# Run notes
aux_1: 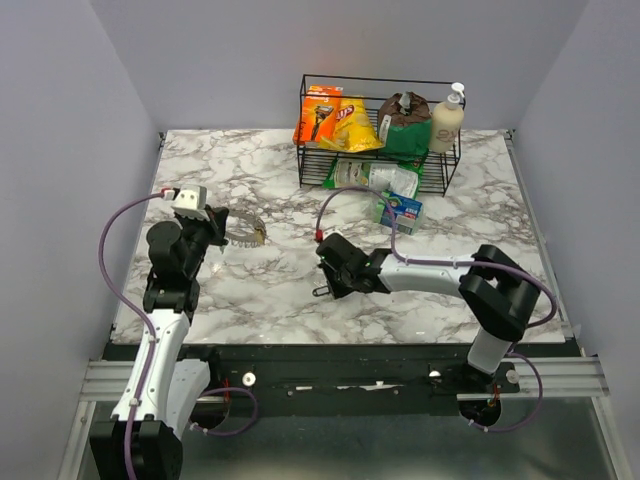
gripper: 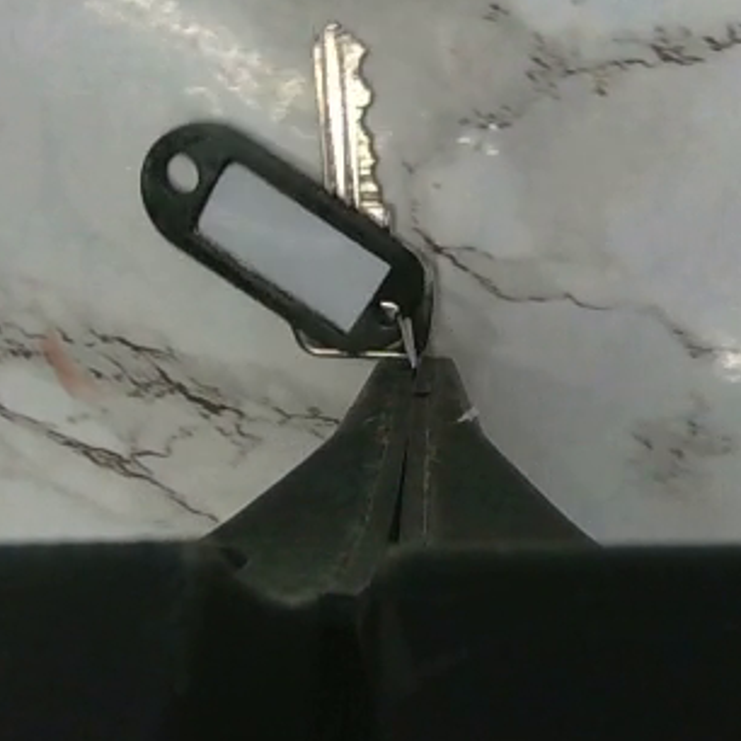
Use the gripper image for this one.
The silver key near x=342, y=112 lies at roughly 14 cm from the camera.
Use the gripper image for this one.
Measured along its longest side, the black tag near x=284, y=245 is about 5 cm.
